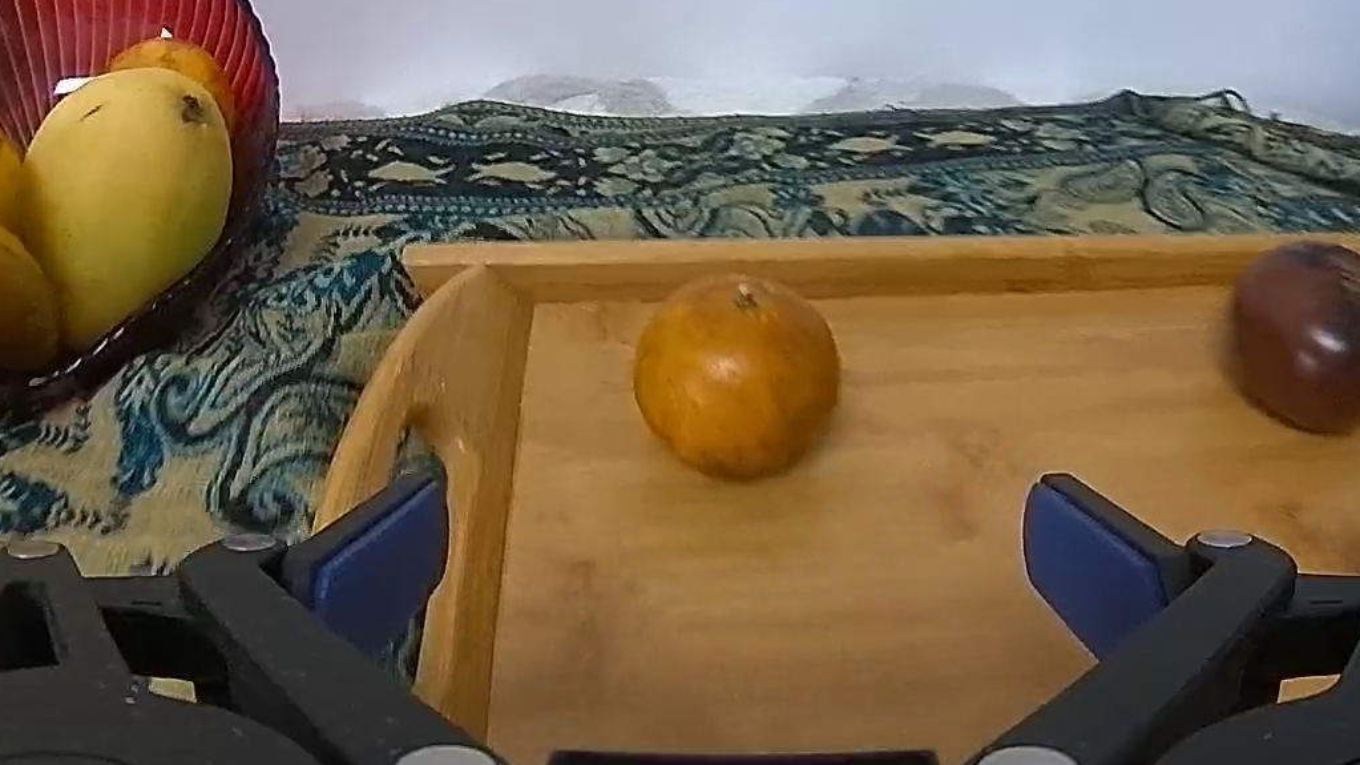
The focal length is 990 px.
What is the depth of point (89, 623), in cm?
7.2
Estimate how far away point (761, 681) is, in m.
0.205
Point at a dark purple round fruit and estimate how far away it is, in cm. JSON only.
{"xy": [1320, 334], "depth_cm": 25.7}
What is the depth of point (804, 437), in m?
0.247
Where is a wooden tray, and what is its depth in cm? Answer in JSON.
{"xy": [749, 644], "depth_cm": 21.2}
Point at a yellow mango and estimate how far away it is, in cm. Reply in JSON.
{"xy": [130, 205], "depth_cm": 27.1}
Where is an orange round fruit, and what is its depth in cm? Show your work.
Location: (735, 378)
Edge pixels: (632, 379), (840, 379)
Size in the image = 840 - 632 = 208 px
Physical size ≈ 5.3 cm
Depth = focal length · physical size / size in the image = 990 · 5.3 / 208 = 25.2 cm
